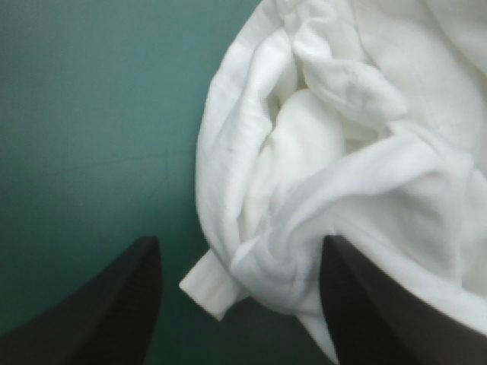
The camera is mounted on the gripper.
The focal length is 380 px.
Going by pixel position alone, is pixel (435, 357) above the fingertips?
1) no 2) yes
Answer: 1)
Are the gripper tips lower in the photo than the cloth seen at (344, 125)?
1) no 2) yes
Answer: 2)
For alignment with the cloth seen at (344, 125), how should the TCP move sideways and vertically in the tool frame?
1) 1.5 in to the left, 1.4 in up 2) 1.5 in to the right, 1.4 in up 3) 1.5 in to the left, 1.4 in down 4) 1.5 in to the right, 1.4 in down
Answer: 2)
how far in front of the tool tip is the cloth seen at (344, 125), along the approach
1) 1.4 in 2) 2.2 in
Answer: 1)
